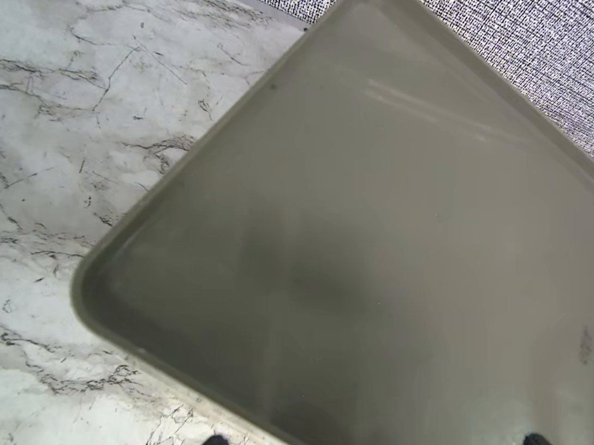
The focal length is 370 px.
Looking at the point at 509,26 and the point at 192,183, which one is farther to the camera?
the point at 509,26

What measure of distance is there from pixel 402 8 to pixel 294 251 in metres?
0.134

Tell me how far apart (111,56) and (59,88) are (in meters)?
0.052

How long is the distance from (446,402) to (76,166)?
0.320m

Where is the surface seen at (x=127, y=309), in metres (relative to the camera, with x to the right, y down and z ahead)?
(-0.044, 0.022, 0.107)

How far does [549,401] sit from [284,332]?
4.17 inches

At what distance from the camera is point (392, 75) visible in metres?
0.158

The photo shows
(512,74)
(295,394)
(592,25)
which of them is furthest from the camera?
(512,74)

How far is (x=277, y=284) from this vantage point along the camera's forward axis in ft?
0.366

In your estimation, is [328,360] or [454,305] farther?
[454,305]

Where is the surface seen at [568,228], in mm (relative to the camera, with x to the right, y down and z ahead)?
(133, 3, 158)

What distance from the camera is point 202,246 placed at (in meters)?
0.115

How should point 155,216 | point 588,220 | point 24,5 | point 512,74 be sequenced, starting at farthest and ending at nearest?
point 512,74, point 24,5, point 588,220, point 155,216

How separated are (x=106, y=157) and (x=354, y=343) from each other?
293 mm

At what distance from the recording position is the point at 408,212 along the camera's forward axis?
0.136 m

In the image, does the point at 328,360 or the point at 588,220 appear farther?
the point at 588,220

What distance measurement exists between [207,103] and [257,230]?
29.4 centimetres

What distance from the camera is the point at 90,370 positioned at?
10.90 inches

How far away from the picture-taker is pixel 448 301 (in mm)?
127

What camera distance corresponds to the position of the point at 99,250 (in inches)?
4.30

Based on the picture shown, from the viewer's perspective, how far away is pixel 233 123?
13.3 cm

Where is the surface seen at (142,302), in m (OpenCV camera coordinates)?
(-0.041, 0.021, 0.109)

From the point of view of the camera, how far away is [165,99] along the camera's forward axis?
0.370 metres
